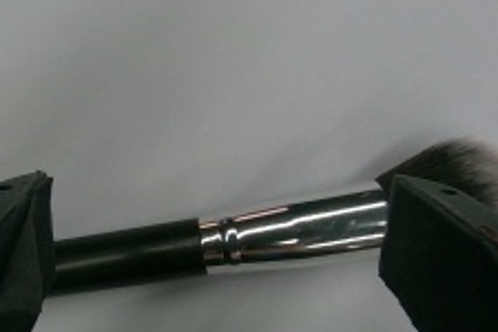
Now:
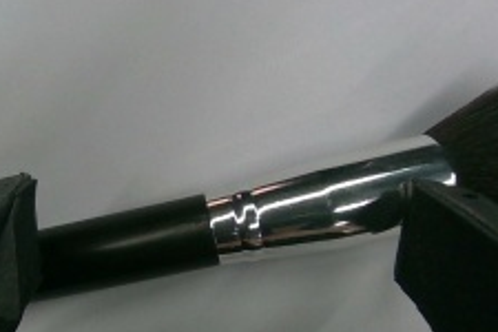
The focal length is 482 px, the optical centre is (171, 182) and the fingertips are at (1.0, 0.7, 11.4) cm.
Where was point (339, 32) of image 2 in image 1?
[313, 90]
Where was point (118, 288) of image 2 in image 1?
[121, 291]
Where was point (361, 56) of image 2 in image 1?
[331, 111]
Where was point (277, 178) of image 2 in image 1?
[257, 208]
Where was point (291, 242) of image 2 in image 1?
[265, 259]
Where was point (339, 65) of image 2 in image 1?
[313, 117]
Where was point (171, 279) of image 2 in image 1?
[167, 286]
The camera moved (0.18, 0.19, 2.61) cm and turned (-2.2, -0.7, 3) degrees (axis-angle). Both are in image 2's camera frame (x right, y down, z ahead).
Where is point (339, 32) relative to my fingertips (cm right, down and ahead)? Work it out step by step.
In image 1: (313, 90)
Lens distortion: small
With the camera's turn undone = (313, 90) rotated by (2.2, 0.7, -3) degrees = (315, 63)
Parallax in y = 63 − 32 = 31 px
Pixels from centre = 63 − 182 = -119 px
Depth = (focal length × move down − pixels from centre × move ahead) ÷ parallax = (482 × 0.19 − (-119) × 2.61) ÷ 31 = (91.58 − (-310.59)) ÷ 31 = 402.17 ÷ 31 = 13.0 cm
Right of the camera = (x − centre x) × depth ÷ focal length = (339 − 171) × 13.0 ÷ 482 = 4.5 cm
Down from the camera = (y − centre y) × depth ÷ focal length = (32 − 182) × 13.0 ÷ 482 = -4.0 cm
From the fingertips = (right, down, depth) − fingertips = (4.5, -4.0, 13.0) − (1.0, 0.7, 11.4) = (3.5, -4.7, 1.6) cm
Would closing now pinch that exact spot? no
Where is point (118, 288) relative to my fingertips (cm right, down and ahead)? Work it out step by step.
In image 1: (121, 291)
Lens distortion: small
With the camera's turn undone = (121, 291) rotated by (2.2, 0.7, -3) degrees = (133, 274)
Parallax in x = 133 − 118 = 15 px
Pixels from centre = 133 − 171 = -38 px
Depth = (focal length × move right − pixels from centre × move ahead) ÷ parallax = (482 × 0.18 − (-38) × 2.61) ÷ 15 = (86.76 − (-99.18)) ÷ 15 = 185.94 ÷ 15 = 12.4 cm
Right of the camera = (x − centre x) × depth ÷ focal length = (118 − 171) × 12.4 ÷ 482 = -1.4 cm
Down from the camera = (y − centre y) × depth ÷ focal length = (288 − 182) × 12.4 ÷ 482 = 2.7 cm
From the fingertips = (right, down, depth) − fingertips = (-1.4, 2.7, 12.4) − (1.0, 0.7, 11.4) = (-2.4, 2.0, 1.0) cm
Would closing now pinch that exact spot? no
